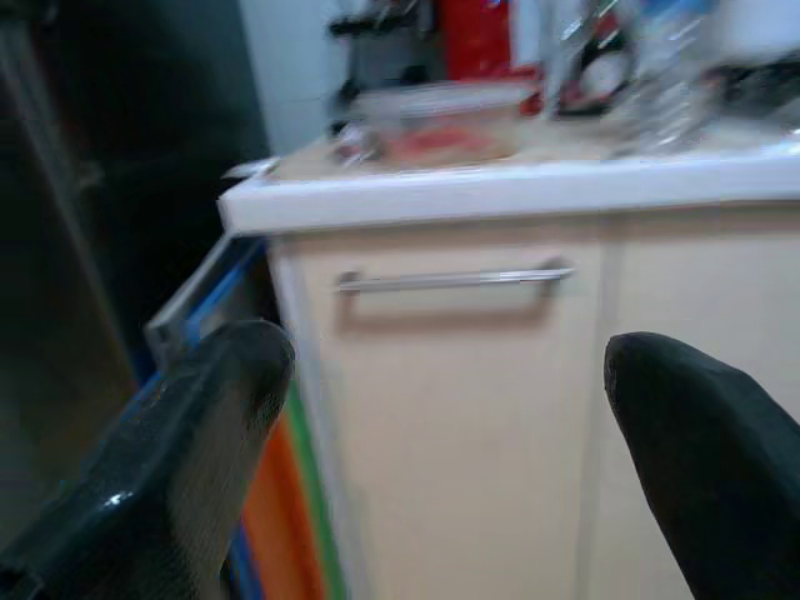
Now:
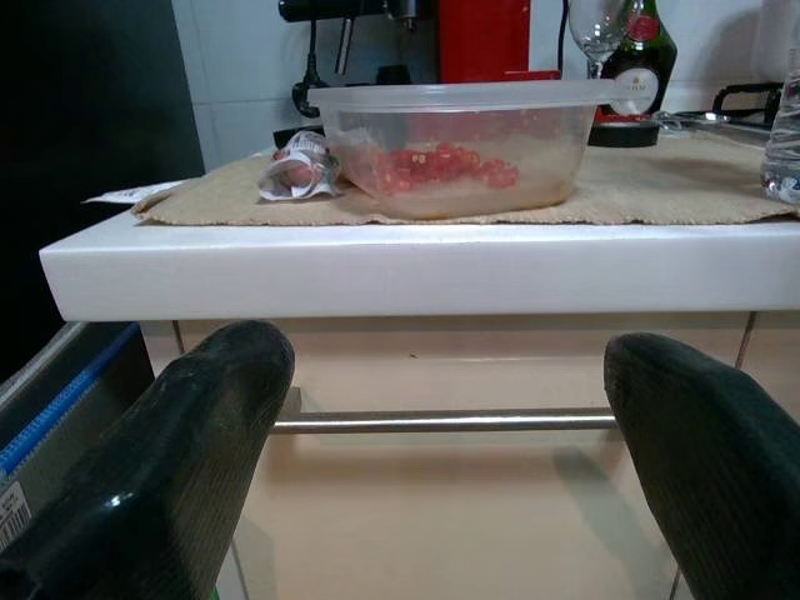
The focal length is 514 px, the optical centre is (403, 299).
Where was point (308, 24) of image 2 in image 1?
[347, 38]
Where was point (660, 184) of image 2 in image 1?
[576, 143]
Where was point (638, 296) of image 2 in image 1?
[543, 204]
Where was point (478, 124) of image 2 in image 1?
[450, 114]
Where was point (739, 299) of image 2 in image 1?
[600, 203]
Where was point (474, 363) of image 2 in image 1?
[458, 250]
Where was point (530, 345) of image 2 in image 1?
[489, 238]
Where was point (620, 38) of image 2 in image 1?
[589, 34]
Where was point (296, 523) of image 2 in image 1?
[359, 362]
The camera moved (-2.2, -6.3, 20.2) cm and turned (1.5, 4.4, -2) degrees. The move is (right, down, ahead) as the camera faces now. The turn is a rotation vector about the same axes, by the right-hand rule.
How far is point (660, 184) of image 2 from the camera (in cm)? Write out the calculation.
Match in image 1: (576, 143)
Lens distortion: small
Without the rotation = (576, 143) rotated by (-1.5, -4.4, 2) degrees = (537, 166)
Parallax in x = 537 - 660 = -123 px
Pixels from centre = 537 - 403 = 134 px
Depth = (focal length * move right - pixels from centre * move ahead) / parallax = (514 * (-2.2) - 134 * 20.2) / (-123) = (-1130.8 - 2706.8) / (-123) = -3837.6 / (-123) = 31.2 cm
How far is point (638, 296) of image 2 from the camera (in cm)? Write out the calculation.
Match in image 1: (543, 204)
Lens distortion: small
Without the rotation = (543, 204) rotated by (-1.5, -4.4, 2) degrees = (504, 224)
Parallax in x = 504 - 638 = -134 px
Pixels from centre = 504 - 403 = 101 px
Depth = (focal length * move right - pixels from centre * move ahead) / parallax = (514 * (-2.2) - 101 * 20.2) / (-134) = (-1130.8 - 2040.2) / (-134) = -3171 / (-134) = 23.7 cm
